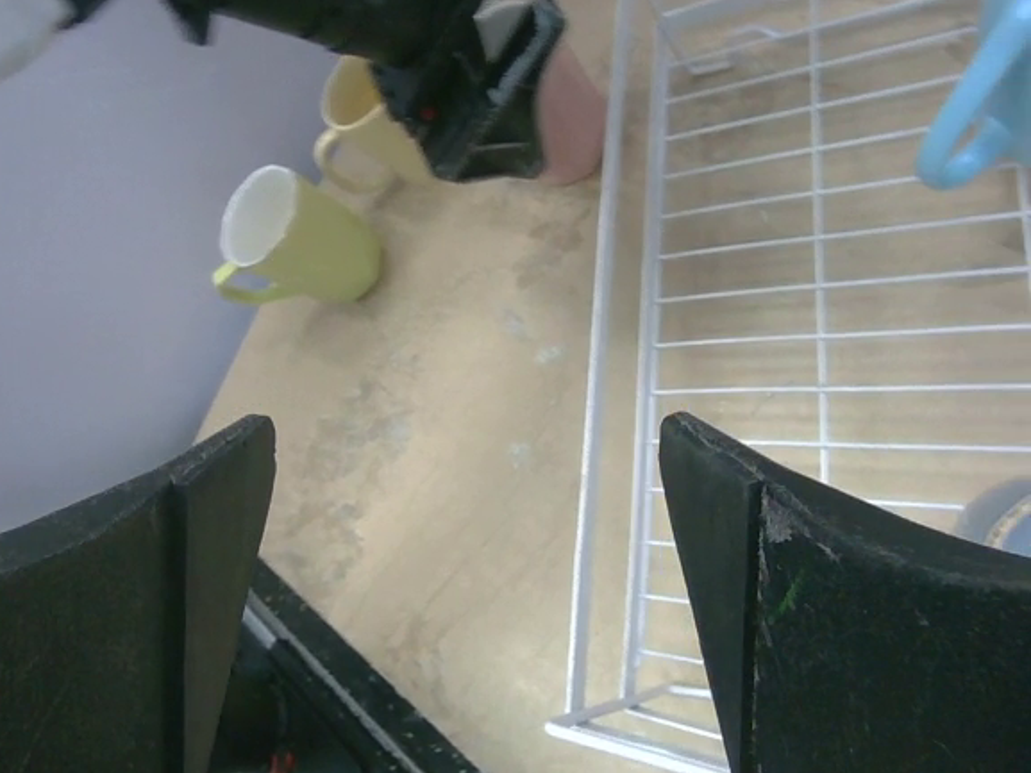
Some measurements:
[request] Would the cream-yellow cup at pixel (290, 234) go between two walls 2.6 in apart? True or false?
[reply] False.
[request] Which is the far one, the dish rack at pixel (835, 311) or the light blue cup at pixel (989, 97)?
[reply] The dish rack.
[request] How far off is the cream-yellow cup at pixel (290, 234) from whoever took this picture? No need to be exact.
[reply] 50 cm.
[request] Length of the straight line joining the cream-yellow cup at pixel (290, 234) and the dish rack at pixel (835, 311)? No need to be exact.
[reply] 36 cm.
